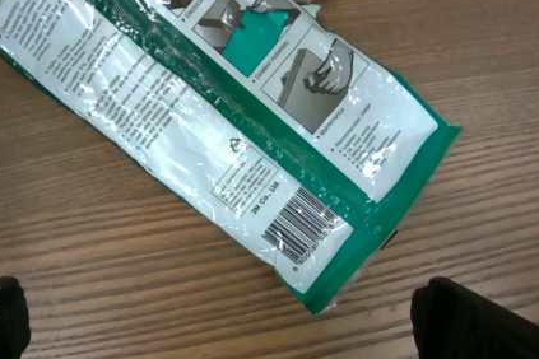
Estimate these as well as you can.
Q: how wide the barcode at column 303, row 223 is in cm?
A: Roughly 3.6 cm
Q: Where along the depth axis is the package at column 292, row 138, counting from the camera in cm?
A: Roughly 22.5 cm
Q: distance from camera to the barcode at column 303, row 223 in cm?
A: Roughly 23.1 cm
